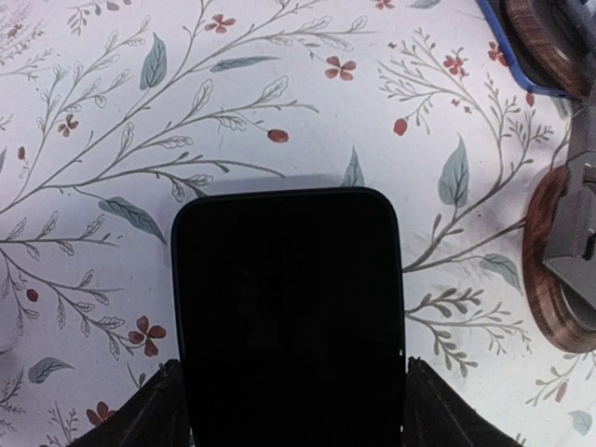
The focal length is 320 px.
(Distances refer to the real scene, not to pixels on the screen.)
the spot at pixel (474, 326) / the spot at pixel (47, 223) distance: 184 mm
the spot at pixel (521, 31) / the spot at pixel (76, 286) distance: 248 mm
closer to camera (the spot at pixel (433, 428) vs the spot at pixel (416, 249)): the spot at pixel (433, 428)
the spot at pixel (474, 326) depth (from camera): 106 mm
the spot at pixel (76, 286) distance from viewpoint: 107 mm
